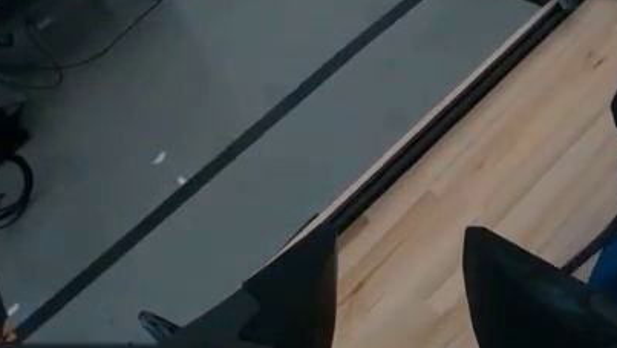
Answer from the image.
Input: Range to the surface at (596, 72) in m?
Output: 0.61
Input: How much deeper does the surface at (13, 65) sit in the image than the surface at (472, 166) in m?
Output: 2.19
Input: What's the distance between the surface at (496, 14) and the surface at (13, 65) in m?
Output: 2.47
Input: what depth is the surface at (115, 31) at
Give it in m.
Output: 2.73
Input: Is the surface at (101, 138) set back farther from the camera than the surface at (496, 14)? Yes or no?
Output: yes
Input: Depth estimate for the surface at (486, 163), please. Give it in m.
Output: 0.59
